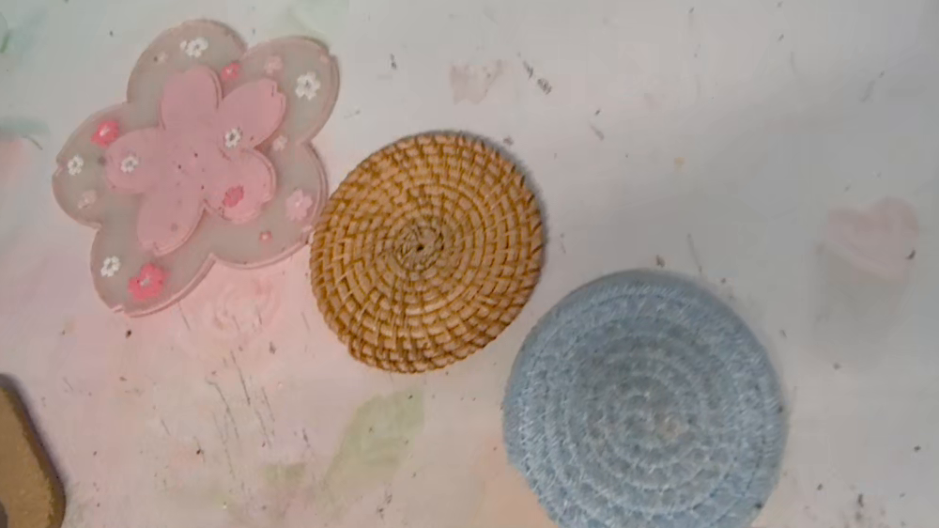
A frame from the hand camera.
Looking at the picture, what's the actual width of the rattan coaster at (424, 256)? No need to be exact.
11 centimeters
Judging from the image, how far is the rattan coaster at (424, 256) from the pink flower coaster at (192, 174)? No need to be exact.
14 centimeters
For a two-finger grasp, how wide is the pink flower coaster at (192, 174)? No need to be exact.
16 centimeters
